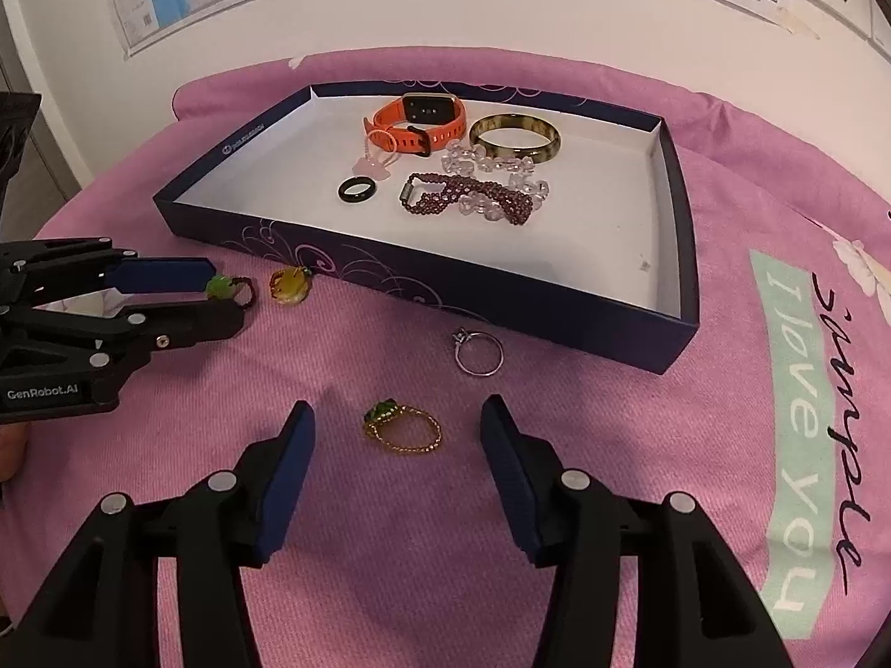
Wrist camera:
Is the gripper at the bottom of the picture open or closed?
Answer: It is open, with its two jaws held apart.
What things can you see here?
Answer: There is a shallow dark blue box with a white inside, an orange smart band, bracelets, a bangle, several rings, a pink cloth and black gripper arms.
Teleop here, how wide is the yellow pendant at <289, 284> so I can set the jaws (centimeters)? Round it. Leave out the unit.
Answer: 2
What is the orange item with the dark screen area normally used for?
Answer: It looks like a smart band, which is worn on the wrist to tell the time and track activity.
